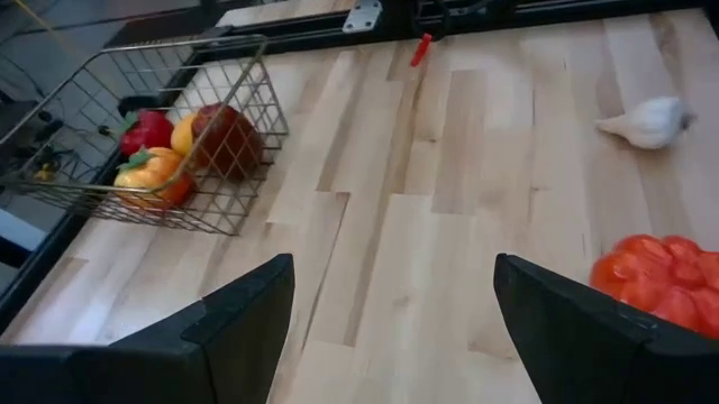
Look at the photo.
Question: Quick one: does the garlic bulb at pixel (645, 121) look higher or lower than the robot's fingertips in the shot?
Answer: higher

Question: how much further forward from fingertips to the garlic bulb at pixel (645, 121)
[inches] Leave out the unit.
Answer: 9

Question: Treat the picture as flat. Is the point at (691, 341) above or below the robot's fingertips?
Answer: below

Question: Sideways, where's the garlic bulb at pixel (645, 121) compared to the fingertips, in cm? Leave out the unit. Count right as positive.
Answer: 24

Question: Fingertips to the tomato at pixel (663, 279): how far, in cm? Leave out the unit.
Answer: 20

